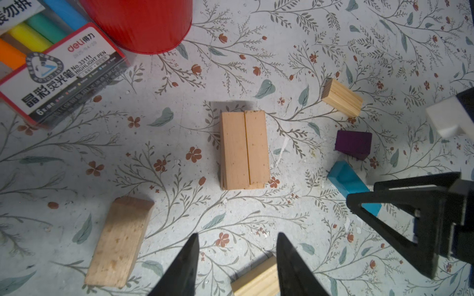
(1) Suppose a sound pulse were emitted from the camera. Which would it hit sooner, the purple block seen at <353, 142> or the red pencil cup seen at <147, 27>?
Solution: the red pencil cup
(2) If the purple block seen at <353, 142> were perfectly sharp in this shot, would any blur on the red pencil cup seen at <147, 27> come from it being in front of the focus or behind the focus?
Solution: in front of the focus
(3) In the horizontal range covered by the red pencil cup seen at <147, 27> and the purple block seen at <353, 142>, is the purple block seen at <353, 142> at the left or right end?
Solution: right
(4) If the image were rotated by two quarter turns, would the red pencil cup seen at <147, 27> sit on the right or left?
Solution: right
